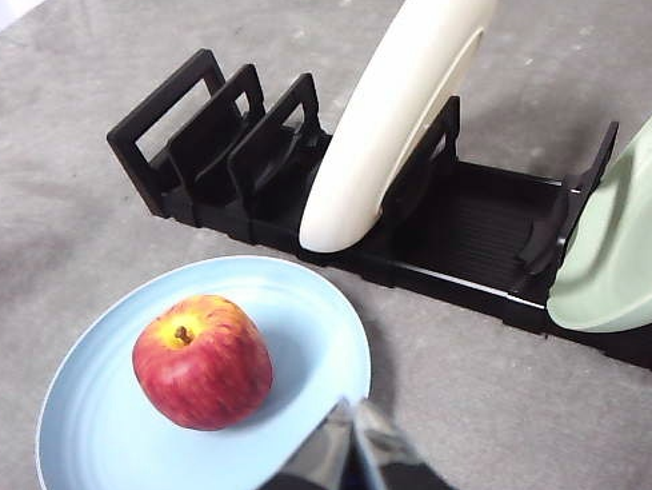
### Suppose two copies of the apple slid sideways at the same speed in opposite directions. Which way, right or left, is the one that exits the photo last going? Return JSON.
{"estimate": "right"}

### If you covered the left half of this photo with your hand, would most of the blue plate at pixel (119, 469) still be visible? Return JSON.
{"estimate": "no"}

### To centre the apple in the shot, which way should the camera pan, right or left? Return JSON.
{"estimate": "left"}

